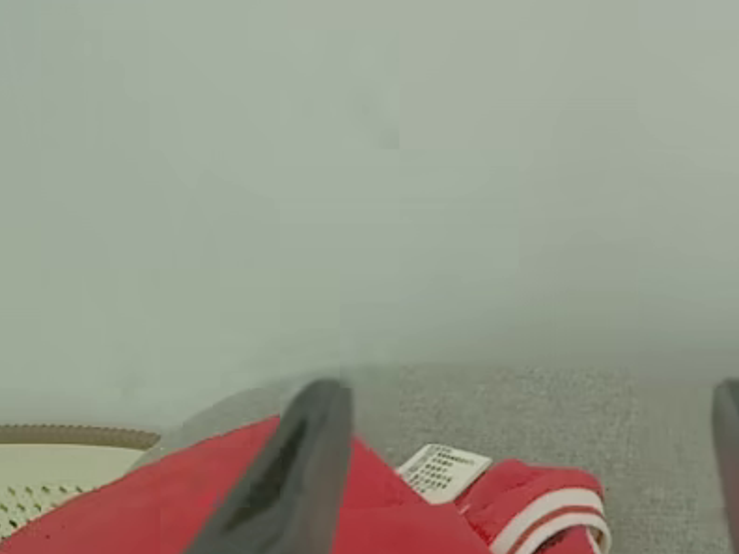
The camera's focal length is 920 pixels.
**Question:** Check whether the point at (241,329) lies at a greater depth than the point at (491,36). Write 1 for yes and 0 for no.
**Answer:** 1

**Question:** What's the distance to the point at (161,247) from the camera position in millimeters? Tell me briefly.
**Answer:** Maybe 465 mm.

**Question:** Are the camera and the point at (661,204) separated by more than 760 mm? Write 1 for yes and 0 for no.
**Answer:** 0

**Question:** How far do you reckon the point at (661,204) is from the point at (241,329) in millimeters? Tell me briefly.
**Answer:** I'd say 222 mm.

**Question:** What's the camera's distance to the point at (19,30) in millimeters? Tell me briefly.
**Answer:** Its depth is about 421 mm.

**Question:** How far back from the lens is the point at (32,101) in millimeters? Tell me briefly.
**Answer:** Roughly 440 mm.

